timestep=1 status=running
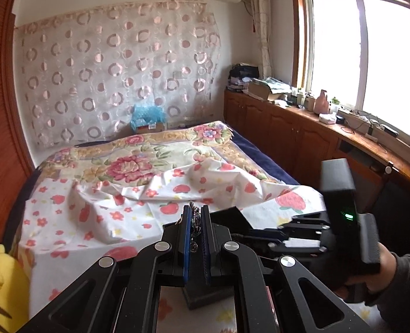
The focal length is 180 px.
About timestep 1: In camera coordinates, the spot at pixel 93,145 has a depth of 115.4 cm.
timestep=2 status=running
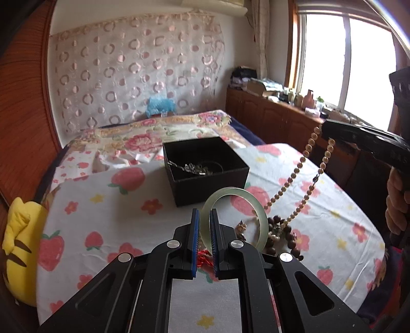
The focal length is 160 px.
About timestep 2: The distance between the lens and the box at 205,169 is 30.8 cm.
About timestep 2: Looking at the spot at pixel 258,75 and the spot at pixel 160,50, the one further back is the spot at pixel 258,75.
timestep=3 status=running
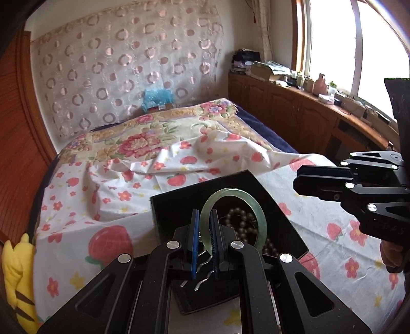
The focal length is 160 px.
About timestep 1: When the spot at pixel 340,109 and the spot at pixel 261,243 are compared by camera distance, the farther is the spot at pixel 340,109.
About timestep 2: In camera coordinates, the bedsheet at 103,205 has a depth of 24.0 cm.
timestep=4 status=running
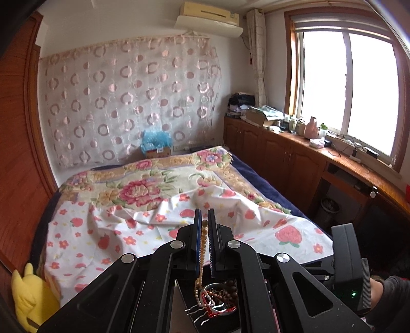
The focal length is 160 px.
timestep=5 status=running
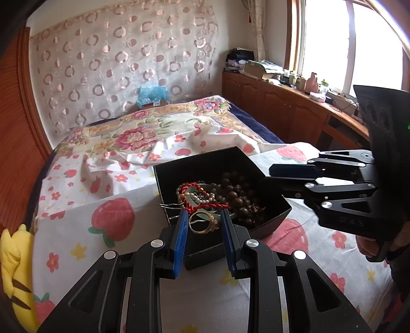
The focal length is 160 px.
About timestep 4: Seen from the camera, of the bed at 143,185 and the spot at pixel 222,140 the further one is the spot at pixel 222,140.
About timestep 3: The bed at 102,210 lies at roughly 45.0 cm from the camera.
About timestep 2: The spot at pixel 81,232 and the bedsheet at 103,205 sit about 6.8 cm from each other.
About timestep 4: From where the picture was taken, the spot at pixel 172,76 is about 158.0 cm away.
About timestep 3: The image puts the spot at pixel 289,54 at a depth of 122.2 cm.
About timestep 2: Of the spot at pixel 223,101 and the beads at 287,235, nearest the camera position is the beads at 287,235.
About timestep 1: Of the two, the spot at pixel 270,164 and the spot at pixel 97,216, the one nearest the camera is the spot at pixel 97,216.
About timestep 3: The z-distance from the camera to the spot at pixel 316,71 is 116.5 cm.
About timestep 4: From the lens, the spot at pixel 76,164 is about 149.8 cm away.
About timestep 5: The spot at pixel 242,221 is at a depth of 17.2 cm.
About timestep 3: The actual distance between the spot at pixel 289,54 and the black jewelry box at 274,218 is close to 201.1 cm.
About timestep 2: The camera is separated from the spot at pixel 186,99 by 195.3 cm.
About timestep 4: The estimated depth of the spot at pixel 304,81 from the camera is 137.8 cm.
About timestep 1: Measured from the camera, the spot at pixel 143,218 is 64.5 cm away.
